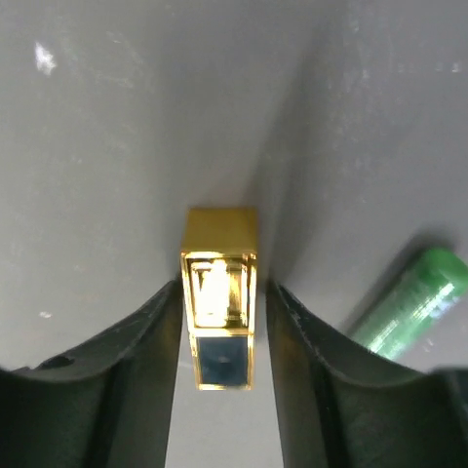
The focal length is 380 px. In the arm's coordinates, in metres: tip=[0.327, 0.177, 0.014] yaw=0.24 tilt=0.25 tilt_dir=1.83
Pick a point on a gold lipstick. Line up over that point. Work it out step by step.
Gold lipstick: at (218, 302)
Spot straight below the gripper: (224, 289)
Error right in the image ≈ -0.001 m
Error up in the image ≈ 0.013 m, ignoring height (the point only appears below the landing spot because of the viewpoint)
Image right, in the arm's axes = (cos(yaw), sin(yaw)) = (cos(0.24), sin(0.24)) = (0.971, 0.238)
Image up, in the arm's axes = (-sin(yaw), cos(yaw)) = (-0.238, 0.971)
Move = error right × image right + error up × image up = -0.001 × (0.971, 0.238) + 0.013 × (-0.238, 0.971) = (-0.004, 0.012) m
Goal = tip + move = (0.327, 0.177) + (-0.004, 0.012) = (0.323, 0.189) m
Length of the move = √((-0.004)² + 0.012²) = 0.013 m
Lined up already (within 0.02 m)? 0.013 < 0.02, so yes
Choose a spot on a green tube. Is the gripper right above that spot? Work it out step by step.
Green tube: at (412, 300)
Spot straight below the gripper: (224, 289)
Error right in the image ≈ 0.067 m
Error up in the image ≈ 0.008 m, ignoring height (the point only appears below the landing spot because of the viewpoint)
Image right, in the arm's axes = (cos(yaw), sin(yaw)) = (cos(0.24), sin(0.24)) = (0.971, 0.238)
Image up, in the arm's axes = (-sin(yaw), cos(yaw)) = (-0.238, 0.971)
Move = error right × image right + error up × image up = 0.067 × (0.971, 0.238) + 0.008 × (-0.238, 0.971) = (0.063, 0.024) m
Goal = tip + move = (0.327, 0.177) + (0.063, 0.024) = (0.390, 0.201) m
Length of the move = √(0.063² + 0.024²) = 0.067 m
Lined up (within 0.02 m)? 0.067 ≥ 0.02, so no
